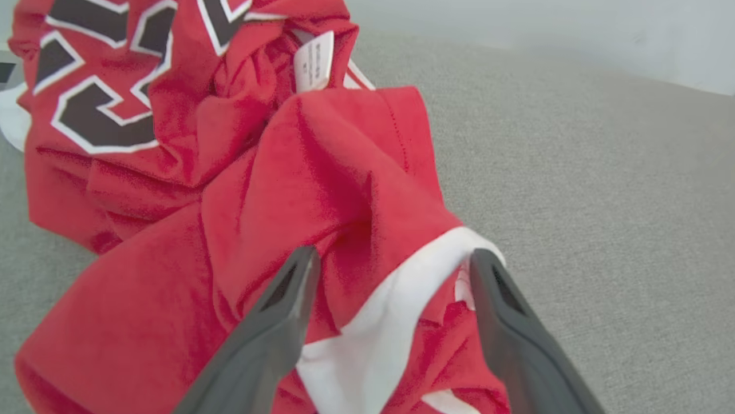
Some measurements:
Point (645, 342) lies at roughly 8.7 inches from the camera.
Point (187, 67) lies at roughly 5.7 inches from the camera.
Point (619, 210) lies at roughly 11.0 inches from the camera.
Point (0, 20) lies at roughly 19.3 inches from the camera.
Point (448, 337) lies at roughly 4.5 inches from the camera.
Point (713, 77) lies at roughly 27.1 inches from the camera.
